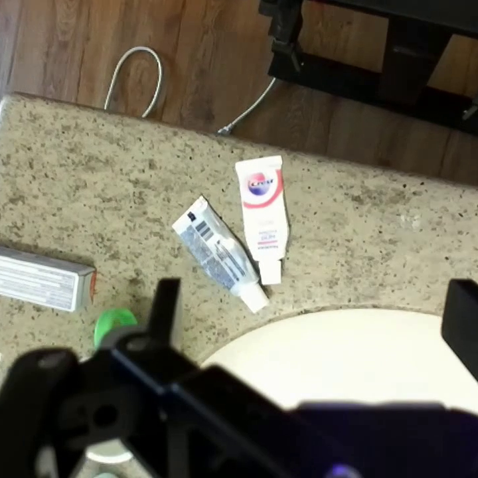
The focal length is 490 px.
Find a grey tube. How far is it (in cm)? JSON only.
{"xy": [218, 249], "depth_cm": 39.8}
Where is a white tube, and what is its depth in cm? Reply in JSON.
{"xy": [263, 215], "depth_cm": 38.5}
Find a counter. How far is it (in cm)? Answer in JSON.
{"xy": [109, 173], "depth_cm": 42.4}
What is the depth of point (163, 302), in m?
0.137
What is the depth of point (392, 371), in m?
0.372
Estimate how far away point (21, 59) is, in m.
1.383
